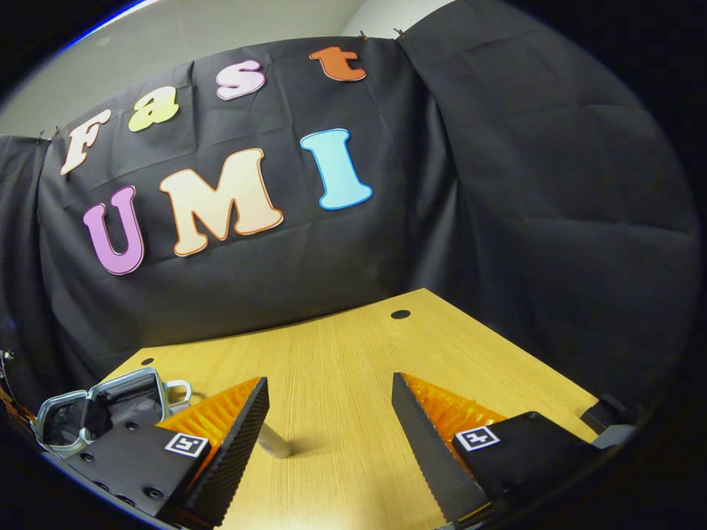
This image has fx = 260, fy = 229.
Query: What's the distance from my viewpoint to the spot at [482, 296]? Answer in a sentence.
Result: The spot at [482, 296] lies at roughly 894mm from the camera.
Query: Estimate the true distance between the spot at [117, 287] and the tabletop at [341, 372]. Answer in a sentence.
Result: From the spot at [117, 287] to the tabletop at [341, 372] it is 857mm.
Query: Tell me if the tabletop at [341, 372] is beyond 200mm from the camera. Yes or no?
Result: yes
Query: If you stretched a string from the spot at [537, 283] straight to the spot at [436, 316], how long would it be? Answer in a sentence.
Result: Taking depth into account, the spot at [537, 283] and the spot at [436, 316] are 371mm apart.
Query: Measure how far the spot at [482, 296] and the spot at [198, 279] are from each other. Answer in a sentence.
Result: Between the spot at [482, 296] and the spot at [198, 279], the distance is 1024mm.
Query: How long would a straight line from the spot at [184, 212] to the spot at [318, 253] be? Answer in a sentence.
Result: The Euclidean distance from the spot at [184, 212] to the spot at [318, 253] measures 471mm.
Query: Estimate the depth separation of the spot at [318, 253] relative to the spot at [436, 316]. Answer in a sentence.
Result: The difference in camera distance, the spot at [318, 253] minus the spot at [436, 316], is 120mm.
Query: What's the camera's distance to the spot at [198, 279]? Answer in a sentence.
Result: The spot at [198, 279] is at a depth of 690mm.
